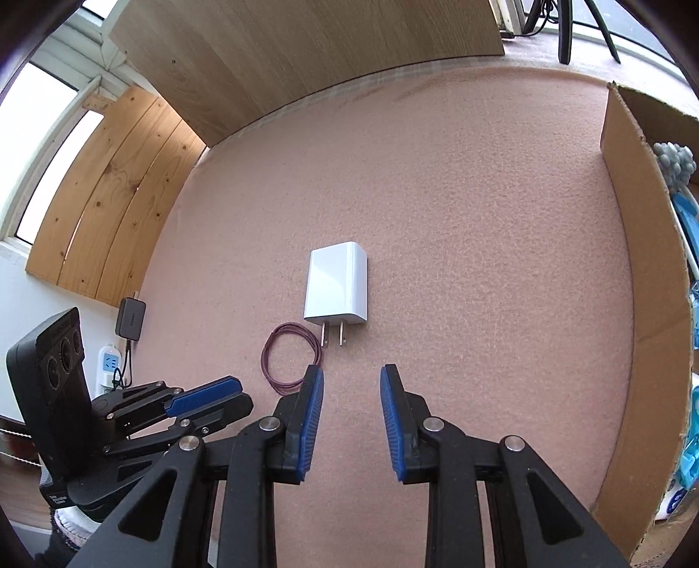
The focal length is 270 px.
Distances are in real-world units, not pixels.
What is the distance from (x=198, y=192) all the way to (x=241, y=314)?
0.295 meters

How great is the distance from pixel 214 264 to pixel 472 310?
10.06 inches

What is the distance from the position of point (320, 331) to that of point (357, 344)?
2.8 cm

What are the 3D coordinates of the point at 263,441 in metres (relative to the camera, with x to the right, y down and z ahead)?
(-0.025, 0.040, 0.067)

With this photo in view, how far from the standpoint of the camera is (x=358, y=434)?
143mm

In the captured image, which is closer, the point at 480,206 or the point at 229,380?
the point at 480,206

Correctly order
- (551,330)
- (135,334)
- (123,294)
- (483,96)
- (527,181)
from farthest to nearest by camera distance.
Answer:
(123,294) → (135,334) → (483,96) → (527,181) → (551,330)

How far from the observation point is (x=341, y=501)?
0.434 ft

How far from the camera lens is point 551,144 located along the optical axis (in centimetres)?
12.9

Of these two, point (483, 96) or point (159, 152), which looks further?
point (159, 152)

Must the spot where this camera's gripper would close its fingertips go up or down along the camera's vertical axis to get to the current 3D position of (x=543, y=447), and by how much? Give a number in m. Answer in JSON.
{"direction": "down", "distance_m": 0.035}

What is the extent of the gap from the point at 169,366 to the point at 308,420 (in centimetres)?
27.9

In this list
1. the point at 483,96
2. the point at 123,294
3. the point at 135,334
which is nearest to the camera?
the point at 483,96

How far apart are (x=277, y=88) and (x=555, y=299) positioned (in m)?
0.434

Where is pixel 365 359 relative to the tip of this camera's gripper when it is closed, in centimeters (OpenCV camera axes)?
(0.7, -0.4, 2.5)

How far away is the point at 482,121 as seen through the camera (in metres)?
0.161

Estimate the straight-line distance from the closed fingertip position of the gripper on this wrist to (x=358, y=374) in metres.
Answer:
0.025

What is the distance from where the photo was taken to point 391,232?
0.171 metres

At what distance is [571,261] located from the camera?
0.364ft

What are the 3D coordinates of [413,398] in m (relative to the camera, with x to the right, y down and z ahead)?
(0.022, 0.034, 0.090)

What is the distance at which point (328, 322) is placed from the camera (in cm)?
16.6

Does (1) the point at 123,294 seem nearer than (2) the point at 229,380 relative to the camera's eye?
No

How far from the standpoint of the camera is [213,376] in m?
0.216

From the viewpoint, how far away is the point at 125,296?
36.5cm

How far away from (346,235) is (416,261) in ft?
0.188

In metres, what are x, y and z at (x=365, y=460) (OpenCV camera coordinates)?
(0.008, 0.090, 0.135)

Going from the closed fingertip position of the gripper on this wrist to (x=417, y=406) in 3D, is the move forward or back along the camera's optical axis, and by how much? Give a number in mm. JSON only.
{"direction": "back", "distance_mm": 43}
